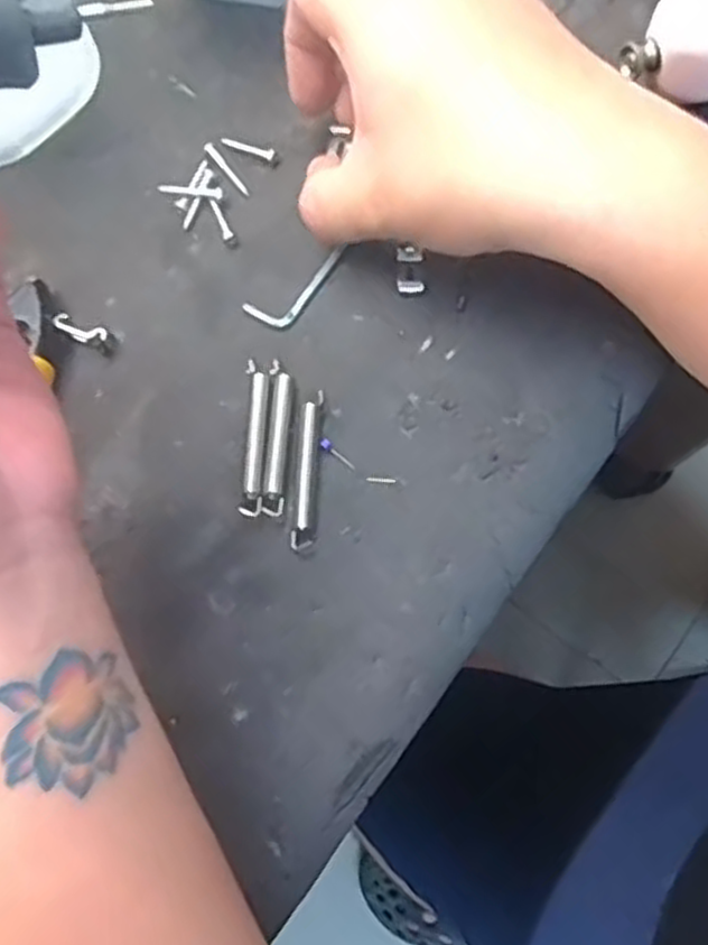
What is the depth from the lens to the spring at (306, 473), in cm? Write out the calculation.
Opposite edges: (311, 399), (301, 552)
Actual span across the view ~ 5.9 cm
Apparent span = sqrt((311 - 301)**2 + (552 - 399)**2) = 153 px
Focal length ~ 810 px
Distance from the camera = focal length * actual span / apparent span = 810 * 5.9 / 153 = 31.2 cm
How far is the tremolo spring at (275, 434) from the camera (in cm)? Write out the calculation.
Opposite edges: (285, 371), (271, 516)
Actual span across the view ~ 5.7 cm
Apparent span = sqrt((285 - 271)**2 + (516 - 371)**2) = 146 px
Distance from the camera = focal length * actual span / apparent span = 810 * 5.7 / 146 = 31.6 cm
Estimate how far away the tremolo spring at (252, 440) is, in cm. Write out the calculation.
Opposite edges: (260, 368), (249, 517)
Actual span across the view ~ 5.8 cm
Apparent span = sqrt((260 - 249)**2 + (517 - 368)**2) = 149 px
Distance from the camera = focal length * actual span / apparent span = 810 * 5.8 / 149 = 31.5 cm
